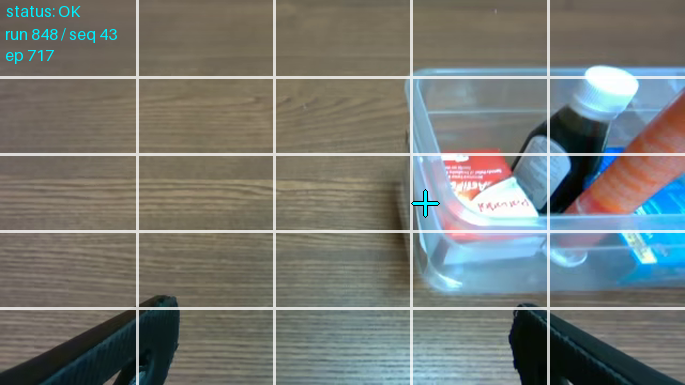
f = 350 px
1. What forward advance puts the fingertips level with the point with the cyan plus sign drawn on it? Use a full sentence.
The remaining forward travel before the fingers are even with the point with the cyan plus sign drawn on it is 11.2 cm.
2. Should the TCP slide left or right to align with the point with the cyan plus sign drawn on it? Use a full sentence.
Relative to my fingers, the point with the cyan plus sign drawn on it is on my right.
